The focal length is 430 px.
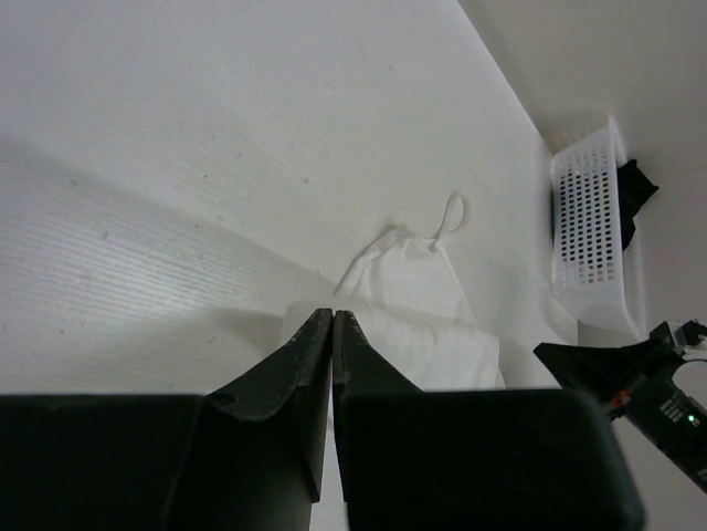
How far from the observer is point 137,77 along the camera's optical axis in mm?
215

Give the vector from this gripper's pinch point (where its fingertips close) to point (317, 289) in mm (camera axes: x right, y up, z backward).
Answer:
(-14, 5, -146)

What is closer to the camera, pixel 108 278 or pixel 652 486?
pixel 108 278

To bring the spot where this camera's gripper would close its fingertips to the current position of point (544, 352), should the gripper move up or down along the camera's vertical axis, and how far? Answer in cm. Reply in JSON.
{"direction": "down", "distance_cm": 7.1}

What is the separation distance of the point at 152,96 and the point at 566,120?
739mm

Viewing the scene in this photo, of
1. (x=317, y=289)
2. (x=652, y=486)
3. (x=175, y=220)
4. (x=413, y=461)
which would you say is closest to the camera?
(x=413, y=461)

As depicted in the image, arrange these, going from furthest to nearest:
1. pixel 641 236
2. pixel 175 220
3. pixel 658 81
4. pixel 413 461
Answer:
pixel 641 236, pixel 658 81, pixel 175 220, pixel 413 461

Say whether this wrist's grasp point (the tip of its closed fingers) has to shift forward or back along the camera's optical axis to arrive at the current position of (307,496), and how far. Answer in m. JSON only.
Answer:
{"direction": "back", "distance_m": 0.081}

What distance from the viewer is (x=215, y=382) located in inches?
9.11

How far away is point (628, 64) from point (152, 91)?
2.237 ft

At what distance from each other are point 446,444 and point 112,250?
20.5 cm

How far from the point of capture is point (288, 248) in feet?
0.919

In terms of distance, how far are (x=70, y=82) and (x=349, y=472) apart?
0.744ft

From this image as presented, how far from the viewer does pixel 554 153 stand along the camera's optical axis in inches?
30.90

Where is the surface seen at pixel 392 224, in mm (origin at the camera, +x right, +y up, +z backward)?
(41, 41, -373)

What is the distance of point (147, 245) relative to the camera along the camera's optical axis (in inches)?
8.30

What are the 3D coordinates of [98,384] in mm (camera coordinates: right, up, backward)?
(-109, -50, -189)

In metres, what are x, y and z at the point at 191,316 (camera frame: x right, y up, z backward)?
(-0.080, -0.024, -0.225)

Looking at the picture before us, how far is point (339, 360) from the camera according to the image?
0.317 feet

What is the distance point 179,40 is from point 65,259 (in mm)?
135

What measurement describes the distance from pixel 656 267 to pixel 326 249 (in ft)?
2.600

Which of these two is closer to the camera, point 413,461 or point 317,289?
point 413,461

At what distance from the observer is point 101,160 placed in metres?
0.199

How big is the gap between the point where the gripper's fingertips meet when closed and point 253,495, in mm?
103

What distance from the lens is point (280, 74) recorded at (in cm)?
29.0

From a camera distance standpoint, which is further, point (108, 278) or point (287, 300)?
point (287, 300)

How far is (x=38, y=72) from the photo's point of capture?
18.3cm
